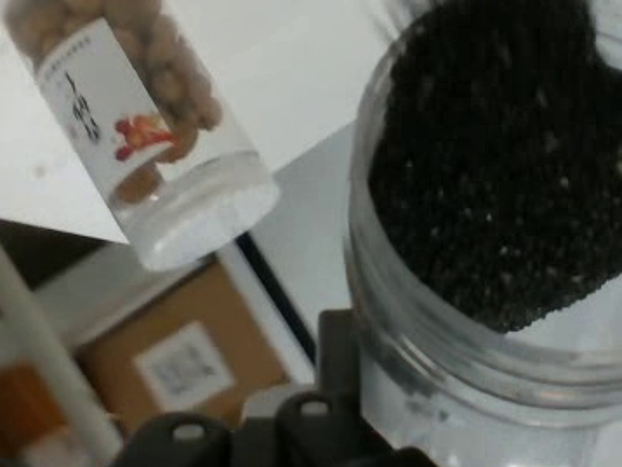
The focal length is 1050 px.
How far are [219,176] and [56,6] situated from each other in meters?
0.094

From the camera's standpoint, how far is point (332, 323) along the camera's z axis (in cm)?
17.9

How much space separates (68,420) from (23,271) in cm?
33.4

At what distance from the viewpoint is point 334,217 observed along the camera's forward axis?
1.150 metres

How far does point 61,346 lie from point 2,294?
0.088 metres

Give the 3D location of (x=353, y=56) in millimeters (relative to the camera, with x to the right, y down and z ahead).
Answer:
(29, -120, 710)

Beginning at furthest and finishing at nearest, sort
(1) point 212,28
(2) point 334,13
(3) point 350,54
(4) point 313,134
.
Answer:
(4) point 313,134, (3) point 350,54, (2) point 334,13, (1) point 212,28

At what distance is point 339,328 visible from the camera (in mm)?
177

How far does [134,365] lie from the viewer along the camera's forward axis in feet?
4.573

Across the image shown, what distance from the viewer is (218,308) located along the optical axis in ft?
4.456

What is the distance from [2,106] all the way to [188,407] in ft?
2.989

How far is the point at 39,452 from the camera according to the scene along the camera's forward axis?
125.7 centimetres

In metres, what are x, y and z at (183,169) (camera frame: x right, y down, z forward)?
(-0.049, -0.025, 0.405)

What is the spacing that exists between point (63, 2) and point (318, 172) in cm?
74.1

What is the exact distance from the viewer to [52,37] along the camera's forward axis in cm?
41.8

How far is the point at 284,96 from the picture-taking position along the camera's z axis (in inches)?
27.69

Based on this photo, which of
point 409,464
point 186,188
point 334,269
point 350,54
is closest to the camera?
point 409,464

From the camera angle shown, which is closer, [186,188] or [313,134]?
[186,188]

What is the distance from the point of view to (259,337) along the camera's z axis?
4.396ft

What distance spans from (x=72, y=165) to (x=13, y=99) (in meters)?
0.113

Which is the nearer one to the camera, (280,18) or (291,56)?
(280,18)

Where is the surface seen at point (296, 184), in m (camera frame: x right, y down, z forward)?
(-0.016, -0.054, 1.158)

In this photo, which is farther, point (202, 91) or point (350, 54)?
point (350, 54)
